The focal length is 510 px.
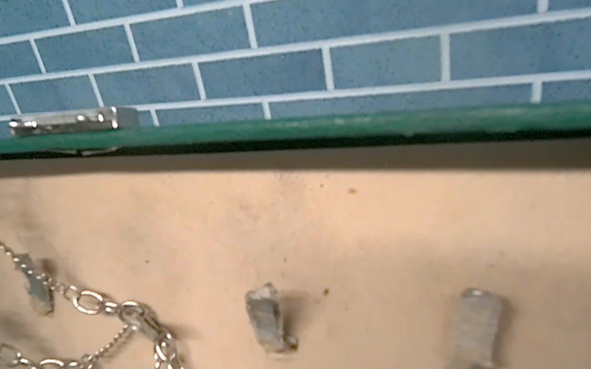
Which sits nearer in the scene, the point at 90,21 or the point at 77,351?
the point at 77,351

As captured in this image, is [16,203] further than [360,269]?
Yes

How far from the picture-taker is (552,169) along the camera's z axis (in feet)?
0.323

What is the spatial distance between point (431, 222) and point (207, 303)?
0.058m

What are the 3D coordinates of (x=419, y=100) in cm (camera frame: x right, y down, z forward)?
(9.9, -6.4, 44.5)

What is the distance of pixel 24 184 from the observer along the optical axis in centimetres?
14.3

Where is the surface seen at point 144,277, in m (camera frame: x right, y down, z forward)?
(-0.041, 0.024, 0.135)

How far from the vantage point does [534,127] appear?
0.091 metres

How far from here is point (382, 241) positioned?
0.361 feet

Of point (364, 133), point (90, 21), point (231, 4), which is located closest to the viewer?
point (364, 133)

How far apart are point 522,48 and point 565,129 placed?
0.348 m

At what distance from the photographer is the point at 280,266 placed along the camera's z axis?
0.392ft

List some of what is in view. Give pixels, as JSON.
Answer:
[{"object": "jewelry chain", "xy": [44, 364]}]

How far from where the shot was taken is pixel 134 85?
511 millimetres

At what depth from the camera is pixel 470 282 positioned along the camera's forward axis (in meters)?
0.105

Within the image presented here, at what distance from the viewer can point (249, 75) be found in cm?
47.4

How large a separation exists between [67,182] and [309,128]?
76mm

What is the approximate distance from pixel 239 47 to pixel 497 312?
396 millimetres
